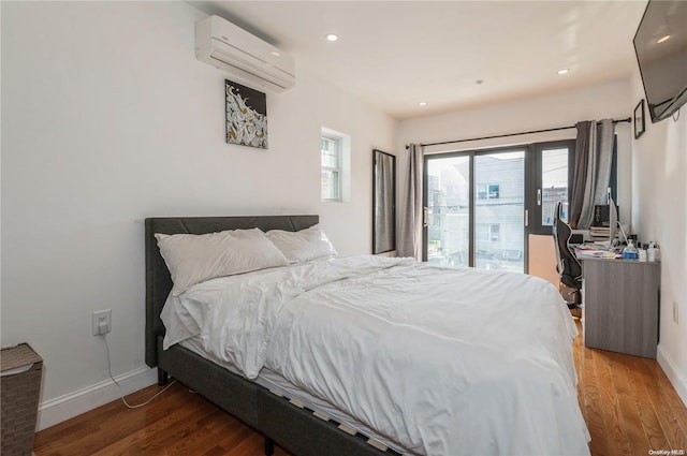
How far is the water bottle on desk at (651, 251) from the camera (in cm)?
256.2
